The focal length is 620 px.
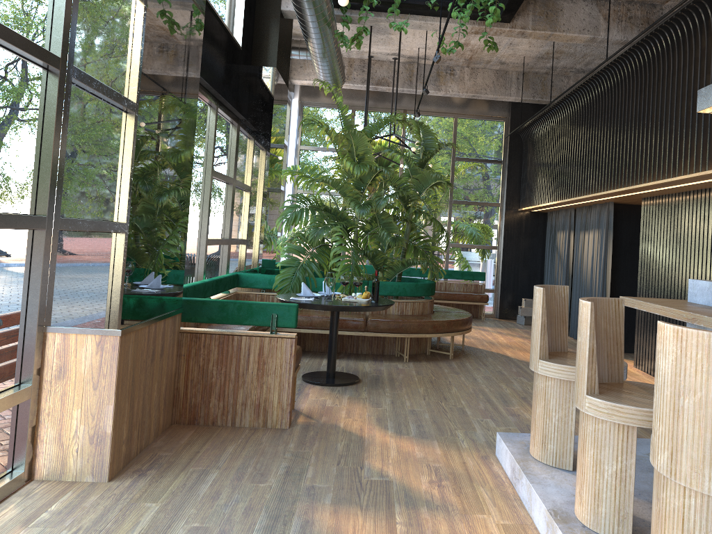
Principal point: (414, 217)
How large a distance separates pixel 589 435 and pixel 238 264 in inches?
209

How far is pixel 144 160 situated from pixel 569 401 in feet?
8.75

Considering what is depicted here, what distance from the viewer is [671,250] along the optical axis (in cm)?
663

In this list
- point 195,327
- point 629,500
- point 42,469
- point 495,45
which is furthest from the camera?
point 495,45

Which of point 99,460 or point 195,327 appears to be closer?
point 99,460

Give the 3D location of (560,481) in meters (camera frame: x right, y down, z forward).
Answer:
(0.75, 1.36, 3.18)

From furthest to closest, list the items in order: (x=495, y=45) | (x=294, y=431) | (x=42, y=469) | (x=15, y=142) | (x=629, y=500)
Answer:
(x=495, y=45), (x=294, y=431), (x=42, y=469), (x=15, y=142), (x=629, y=500)

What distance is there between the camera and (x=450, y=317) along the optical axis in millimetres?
7230

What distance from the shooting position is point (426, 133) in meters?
8.12

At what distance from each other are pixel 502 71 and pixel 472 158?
5.59 ft

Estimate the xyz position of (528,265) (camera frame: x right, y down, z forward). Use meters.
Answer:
(2.12, 0.90, 11.47)

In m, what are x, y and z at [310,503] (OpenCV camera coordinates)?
(-0.52, 1.42, 3.07)

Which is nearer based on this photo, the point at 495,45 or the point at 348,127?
the point at 495,45

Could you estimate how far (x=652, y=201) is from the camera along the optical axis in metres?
7.16

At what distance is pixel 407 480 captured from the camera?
3436 millimetres

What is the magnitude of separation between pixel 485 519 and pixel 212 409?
209 centimetres

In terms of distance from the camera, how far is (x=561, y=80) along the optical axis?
36.0 feet

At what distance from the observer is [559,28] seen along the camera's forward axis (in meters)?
7.53

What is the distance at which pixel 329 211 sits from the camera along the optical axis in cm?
787

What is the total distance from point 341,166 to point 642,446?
472 cm

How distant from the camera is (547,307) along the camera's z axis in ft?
12.3

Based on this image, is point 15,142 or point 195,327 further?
point 195,327

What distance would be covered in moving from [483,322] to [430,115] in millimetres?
3971
